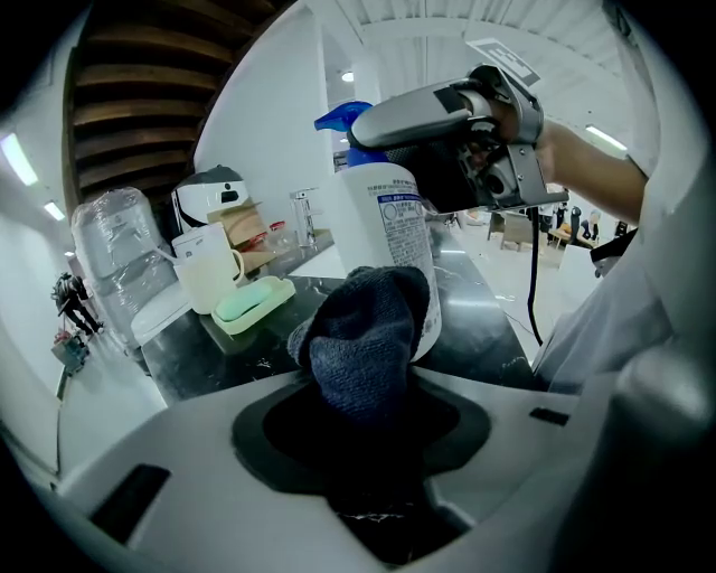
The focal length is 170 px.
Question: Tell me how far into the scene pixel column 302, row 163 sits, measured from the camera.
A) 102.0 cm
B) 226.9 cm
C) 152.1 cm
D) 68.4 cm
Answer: A) 102.0 cm

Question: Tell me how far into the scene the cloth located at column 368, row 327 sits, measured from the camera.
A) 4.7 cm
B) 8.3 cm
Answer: B) 8.3 cm

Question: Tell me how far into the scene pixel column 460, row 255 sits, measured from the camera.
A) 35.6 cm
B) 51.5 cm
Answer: A) 35.6 cm

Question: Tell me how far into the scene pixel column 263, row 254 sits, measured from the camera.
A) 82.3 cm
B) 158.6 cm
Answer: A) 82.3 cm

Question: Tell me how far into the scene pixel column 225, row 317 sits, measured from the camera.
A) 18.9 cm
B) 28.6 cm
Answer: A) 18.9 cm

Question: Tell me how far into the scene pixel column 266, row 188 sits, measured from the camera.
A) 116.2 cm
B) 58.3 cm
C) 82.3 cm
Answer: A) 116.2 cm

